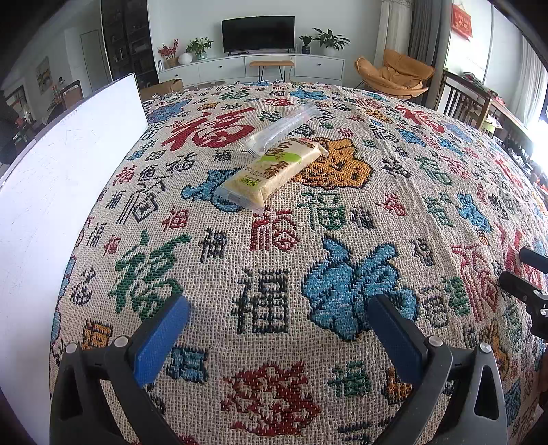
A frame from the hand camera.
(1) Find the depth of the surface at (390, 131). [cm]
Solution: 24.6 cm
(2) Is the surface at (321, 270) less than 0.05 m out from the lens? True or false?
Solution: false
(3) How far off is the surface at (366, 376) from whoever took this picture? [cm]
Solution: 8.5 cm
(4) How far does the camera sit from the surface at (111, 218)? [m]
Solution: 0.149 m
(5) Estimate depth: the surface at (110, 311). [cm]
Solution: 10.2 cm
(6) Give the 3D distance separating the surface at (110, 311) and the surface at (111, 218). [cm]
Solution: 9.1 cm
